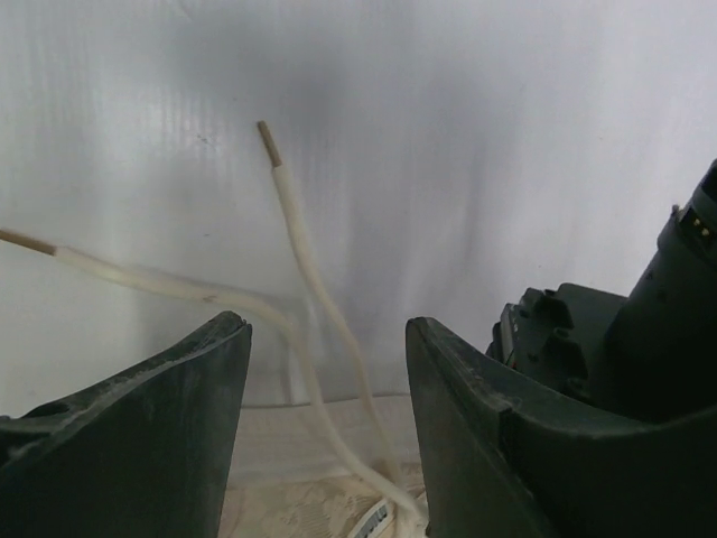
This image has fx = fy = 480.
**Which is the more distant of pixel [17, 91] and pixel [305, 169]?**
pixel [305, 169]

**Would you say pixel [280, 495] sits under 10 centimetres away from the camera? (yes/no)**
no

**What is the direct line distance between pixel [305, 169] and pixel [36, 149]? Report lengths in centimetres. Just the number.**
9.4

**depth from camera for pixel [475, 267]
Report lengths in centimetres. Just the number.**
25.1

